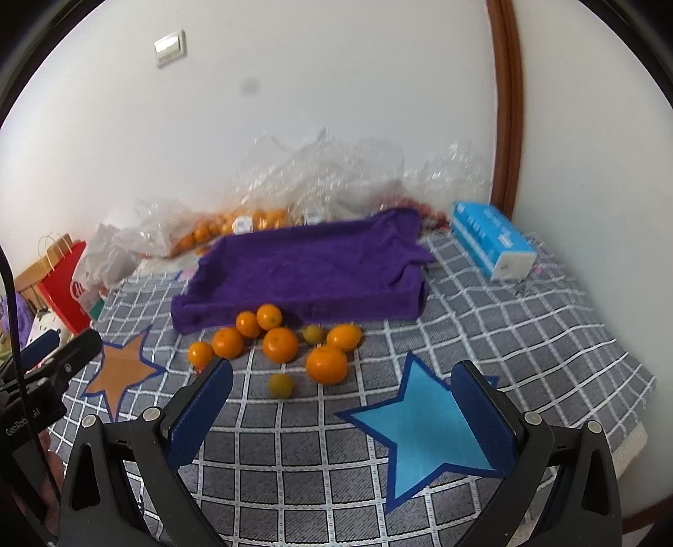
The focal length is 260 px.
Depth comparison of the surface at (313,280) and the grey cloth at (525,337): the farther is the surface at (313,280).
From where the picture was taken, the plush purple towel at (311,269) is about 42 centimeters away.
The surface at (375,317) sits 32 centimeters from the camera.
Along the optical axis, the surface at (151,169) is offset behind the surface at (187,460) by 44 centimeters.
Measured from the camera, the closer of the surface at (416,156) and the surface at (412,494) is the surface at (412,494).
